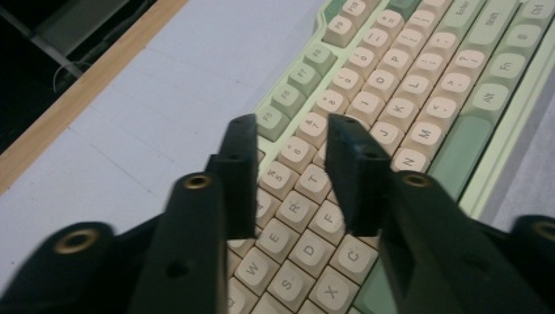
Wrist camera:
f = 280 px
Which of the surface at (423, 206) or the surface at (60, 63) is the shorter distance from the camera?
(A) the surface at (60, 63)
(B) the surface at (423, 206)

(B) the surface at (423, 206)

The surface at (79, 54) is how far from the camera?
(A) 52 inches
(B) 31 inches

(A) 52 inches

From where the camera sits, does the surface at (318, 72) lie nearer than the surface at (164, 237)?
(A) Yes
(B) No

(B) No

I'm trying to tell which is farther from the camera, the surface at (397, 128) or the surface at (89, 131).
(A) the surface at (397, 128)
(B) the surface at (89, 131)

(B) the surface at (89, 131)

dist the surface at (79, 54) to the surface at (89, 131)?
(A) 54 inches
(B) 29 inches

(A) 54 inches

